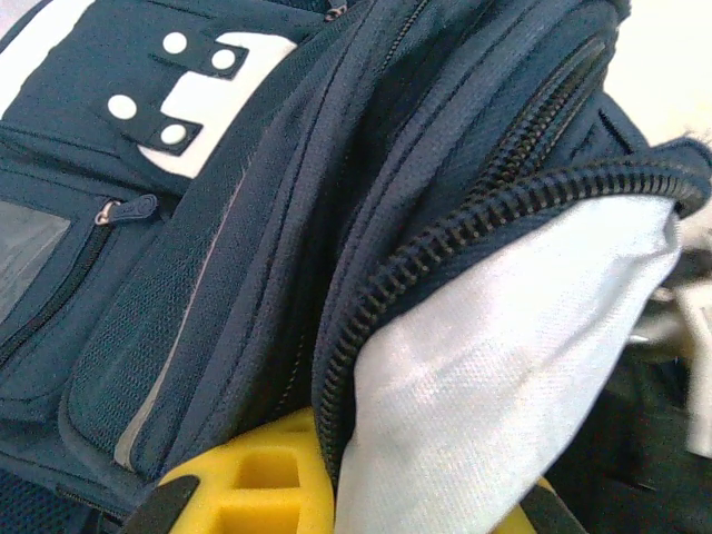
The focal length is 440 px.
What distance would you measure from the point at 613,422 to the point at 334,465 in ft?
0.33

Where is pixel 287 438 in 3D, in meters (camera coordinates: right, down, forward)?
(-0.011, 0.029, 0.075)

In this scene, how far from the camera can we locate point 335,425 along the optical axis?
0.225 ft

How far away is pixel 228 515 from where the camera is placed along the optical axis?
0.189 feet

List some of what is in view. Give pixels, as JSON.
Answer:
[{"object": "zippered lip", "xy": [445, 234]}]

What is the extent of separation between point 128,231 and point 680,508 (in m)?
0.23

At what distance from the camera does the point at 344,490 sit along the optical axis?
0.194ft

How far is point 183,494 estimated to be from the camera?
0.195 ft

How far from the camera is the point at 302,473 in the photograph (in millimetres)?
66

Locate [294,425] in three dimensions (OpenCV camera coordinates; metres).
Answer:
(-0.010, 0.029, 0.083)

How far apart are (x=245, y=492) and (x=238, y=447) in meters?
0.01

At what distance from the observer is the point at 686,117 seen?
30.7cm

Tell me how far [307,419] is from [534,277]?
0.05 m

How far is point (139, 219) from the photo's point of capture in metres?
0.21

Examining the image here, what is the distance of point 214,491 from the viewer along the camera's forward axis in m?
0.06
